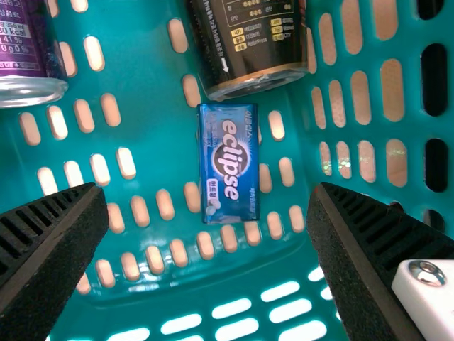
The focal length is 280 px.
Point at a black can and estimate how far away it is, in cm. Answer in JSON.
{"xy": [252, 38], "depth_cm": 13.1}
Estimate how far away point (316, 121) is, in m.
0.176
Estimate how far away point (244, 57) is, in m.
0.133
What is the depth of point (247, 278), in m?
0.200
